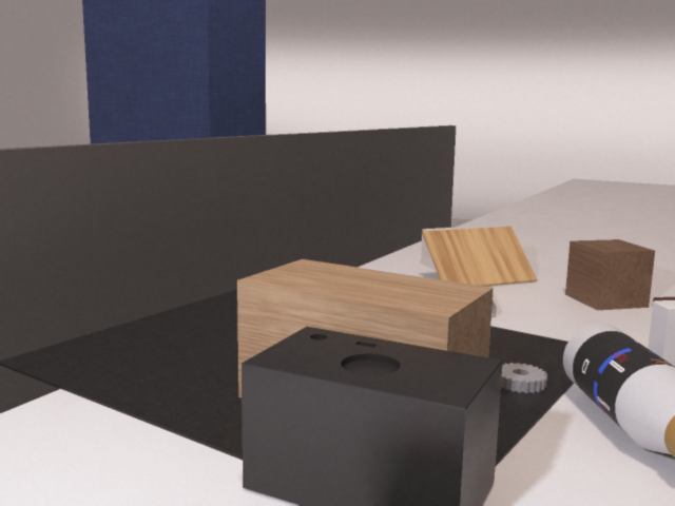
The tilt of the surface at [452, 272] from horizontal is 43 deg.
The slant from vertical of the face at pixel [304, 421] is 0 deg.
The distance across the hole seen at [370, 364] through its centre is 3 cm.
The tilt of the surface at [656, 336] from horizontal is 90 deg.
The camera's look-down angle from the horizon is 12 deg.
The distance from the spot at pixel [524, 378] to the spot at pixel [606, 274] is 23 cm.
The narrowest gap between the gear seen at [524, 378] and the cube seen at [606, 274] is 20 cm.
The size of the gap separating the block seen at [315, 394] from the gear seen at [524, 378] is 12 cm.
